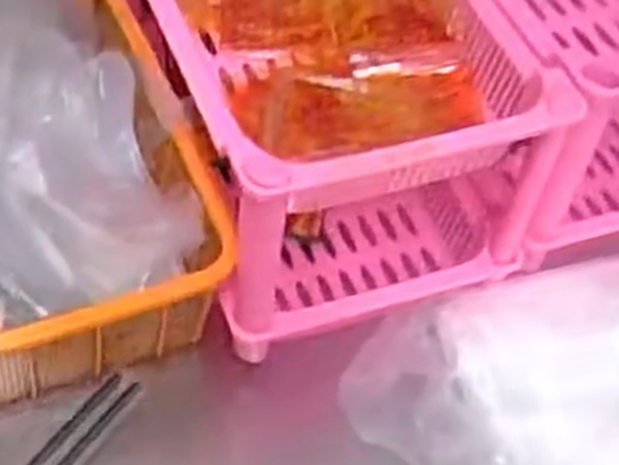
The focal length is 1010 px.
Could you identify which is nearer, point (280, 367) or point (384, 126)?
point (384, 126)

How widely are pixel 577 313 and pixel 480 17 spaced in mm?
198

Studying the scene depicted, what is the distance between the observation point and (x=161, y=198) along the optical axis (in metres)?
0.638

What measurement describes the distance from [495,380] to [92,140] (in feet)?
0.959

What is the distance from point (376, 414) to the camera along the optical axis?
0.572m

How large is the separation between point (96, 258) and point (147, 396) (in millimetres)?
87

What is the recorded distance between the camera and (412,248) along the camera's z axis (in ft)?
2.366

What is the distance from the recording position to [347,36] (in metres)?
0.631

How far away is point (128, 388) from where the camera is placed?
23.73 inches

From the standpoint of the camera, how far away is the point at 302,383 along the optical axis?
626 millimetres

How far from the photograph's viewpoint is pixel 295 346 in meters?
0.634

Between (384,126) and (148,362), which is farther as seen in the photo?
(148,362)

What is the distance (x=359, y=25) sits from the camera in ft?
2.069

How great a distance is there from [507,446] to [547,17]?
281 mm

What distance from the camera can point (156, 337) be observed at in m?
0.622

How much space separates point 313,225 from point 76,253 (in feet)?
0.634

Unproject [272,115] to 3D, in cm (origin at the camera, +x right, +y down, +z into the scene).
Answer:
(-2.1, -6.8, 58.5)

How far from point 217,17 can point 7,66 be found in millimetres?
136

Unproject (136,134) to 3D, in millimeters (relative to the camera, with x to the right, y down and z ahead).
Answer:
(-113, -64, 654)

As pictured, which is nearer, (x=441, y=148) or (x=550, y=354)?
(x=441, y=148)

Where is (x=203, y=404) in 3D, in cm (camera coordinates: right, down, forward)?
(-6.4, 10.3, 61.3)
